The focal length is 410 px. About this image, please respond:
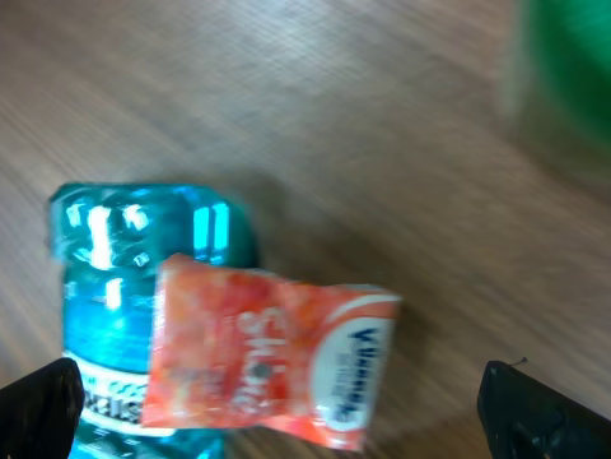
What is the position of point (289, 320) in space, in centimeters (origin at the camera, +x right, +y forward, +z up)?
(-0.5, 12.0, -2.6)

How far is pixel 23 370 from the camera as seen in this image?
0.226 meters

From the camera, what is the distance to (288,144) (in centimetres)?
16.0

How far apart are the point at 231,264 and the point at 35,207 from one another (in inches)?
5.10

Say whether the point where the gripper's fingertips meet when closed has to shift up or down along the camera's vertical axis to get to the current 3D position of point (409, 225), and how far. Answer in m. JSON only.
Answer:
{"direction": "up", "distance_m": 0.036}

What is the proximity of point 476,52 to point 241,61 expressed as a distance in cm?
8.7

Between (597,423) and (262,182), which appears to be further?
(262,182)

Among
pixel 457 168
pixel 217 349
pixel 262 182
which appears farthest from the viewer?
pixel 262 182

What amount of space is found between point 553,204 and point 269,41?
0.378 feet

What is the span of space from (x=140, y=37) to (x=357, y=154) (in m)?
0.114

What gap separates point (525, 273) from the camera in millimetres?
135

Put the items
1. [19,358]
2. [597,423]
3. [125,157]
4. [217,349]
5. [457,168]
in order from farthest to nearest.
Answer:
1. [19,358]
2. [125,157]
3. [457,168]
4. [217,349]
5. [597,423]

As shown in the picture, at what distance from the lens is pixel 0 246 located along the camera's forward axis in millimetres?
225

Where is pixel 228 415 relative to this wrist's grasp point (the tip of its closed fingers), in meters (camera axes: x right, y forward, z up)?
(-0.017, 0.024, -0.019)

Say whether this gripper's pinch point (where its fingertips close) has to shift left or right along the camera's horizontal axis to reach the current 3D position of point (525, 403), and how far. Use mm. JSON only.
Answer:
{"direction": "right", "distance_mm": 47}

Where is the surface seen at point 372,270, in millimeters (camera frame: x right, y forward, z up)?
(24, 152, -15)

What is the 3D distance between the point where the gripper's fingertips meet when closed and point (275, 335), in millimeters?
25

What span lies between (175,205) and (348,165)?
0.065 m

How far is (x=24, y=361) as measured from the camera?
0.225m

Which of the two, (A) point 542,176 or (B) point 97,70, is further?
(B) point 97,70

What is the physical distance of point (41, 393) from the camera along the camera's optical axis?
76 millimetres

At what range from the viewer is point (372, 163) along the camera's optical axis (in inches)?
5.89

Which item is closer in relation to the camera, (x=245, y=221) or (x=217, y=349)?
(x=217, y=349)

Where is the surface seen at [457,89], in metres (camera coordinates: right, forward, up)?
(0.050, 0.138, 0.046)

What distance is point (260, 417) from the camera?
0.121 m

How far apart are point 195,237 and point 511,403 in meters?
0.109

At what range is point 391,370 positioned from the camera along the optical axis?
0.500 feet
